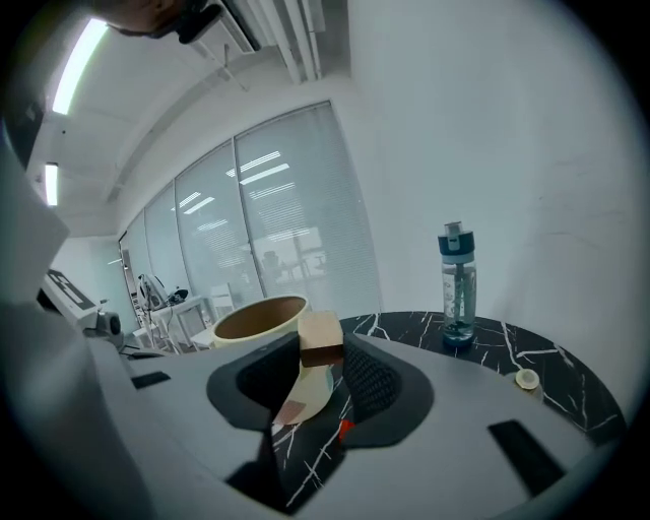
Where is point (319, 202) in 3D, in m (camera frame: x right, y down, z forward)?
(-0.042, -0.468, 1.235)

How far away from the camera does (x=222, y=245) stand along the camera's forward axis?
4.689ft

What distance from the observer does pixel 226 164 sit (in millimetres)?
1305

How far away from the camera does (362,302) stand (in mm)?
1295

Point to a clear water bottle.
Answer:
(454, 285)

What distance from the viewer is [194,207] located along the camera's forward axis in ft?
4.70

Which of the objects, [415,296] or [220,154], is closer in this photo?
[415,296]

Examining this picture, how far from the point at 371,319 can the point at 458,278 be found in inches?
12.23

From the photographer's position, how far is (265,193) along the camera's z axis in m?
1.29

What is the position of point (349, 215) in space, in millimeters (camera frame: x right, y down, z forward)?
(207, -350, 1214)

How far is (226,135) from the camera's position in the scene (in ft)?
4.03

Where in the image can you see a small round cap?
(527, 378)

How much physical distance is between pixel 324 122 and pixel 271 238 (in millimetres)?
1173

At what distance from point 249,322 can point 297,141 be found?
149.3 centimetres

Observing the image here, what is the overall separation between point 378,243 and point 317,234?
0.50 meters

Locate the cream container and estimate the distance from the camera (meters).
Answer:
(258,316), 0.318 meters

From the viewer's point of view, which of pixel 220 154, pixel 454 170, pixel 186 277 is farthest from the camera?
pixel 186 277

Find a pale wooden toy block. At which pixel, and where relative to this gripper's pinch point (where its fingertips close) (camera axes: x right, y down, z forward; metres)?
(320, 337), offset (0.004, 0.002, -0.006)

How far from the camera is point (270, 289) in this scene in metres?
1.41

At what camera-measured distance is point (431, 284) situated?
1.14 meters

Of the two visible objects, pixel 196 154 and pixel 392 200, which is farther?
pixel 196 154
